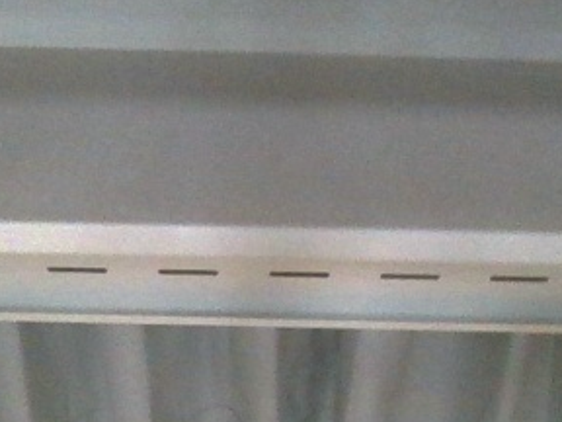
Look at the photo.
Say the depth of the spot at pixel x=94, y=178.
435 mm
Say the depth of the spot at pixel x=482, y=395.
747 mm
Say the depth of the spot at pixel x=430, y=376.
754 mm
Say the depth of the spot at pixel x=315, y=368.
741 mm
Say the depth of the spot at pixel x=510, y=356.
713 mm
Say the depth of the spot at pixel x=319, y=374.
742 mm
